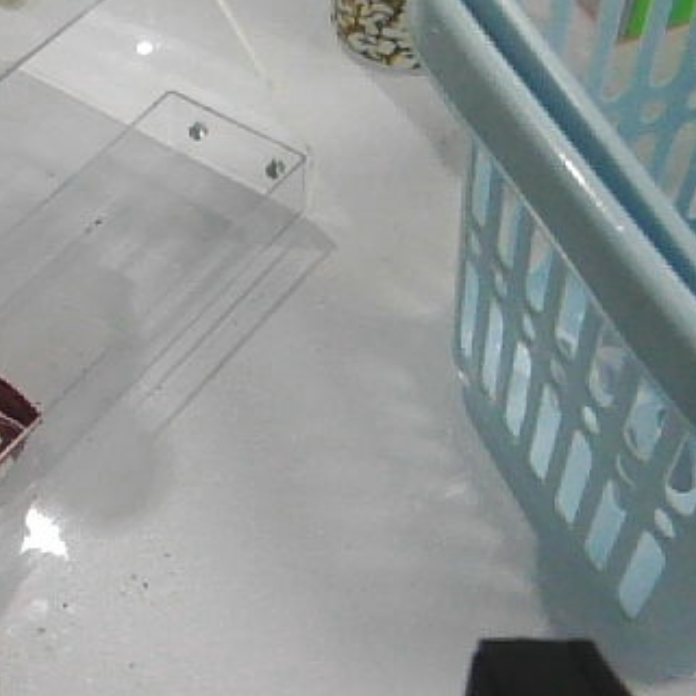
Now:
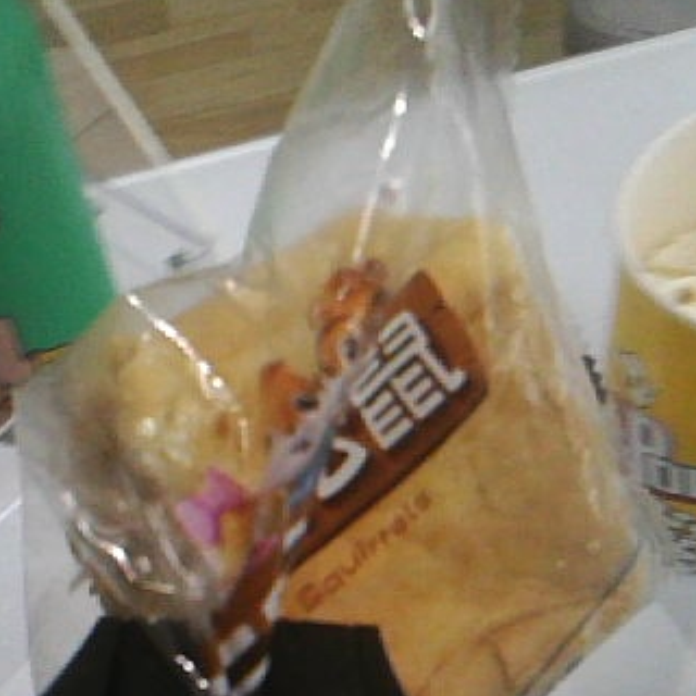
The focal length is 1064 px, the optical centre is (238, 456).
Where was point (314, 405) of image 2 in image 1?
out of view
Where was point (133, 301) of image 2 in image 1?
out of view
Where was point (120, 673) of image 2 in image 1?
on the gripper
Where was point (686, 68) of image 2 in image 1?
out of view
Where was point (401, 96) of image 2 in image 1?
out of view
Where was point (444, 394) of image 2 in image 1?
out of view
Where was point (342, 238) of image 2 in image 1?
out of view
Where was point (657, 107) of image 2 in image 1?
out of view
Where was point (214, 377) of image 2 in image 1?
out of view
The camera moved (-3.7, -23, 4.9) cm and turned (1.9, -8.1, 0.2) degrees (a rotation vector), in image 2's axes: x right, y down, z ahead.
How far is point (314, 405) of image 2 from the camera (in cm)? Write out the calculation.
Match in image 1: out of view, so can't triangulate
Depth: about 13.0 cm
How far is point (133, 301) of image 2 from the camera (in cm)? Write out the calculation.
Match in image 1: out of view, so can't triangulate
Depth: about 14.2 cm
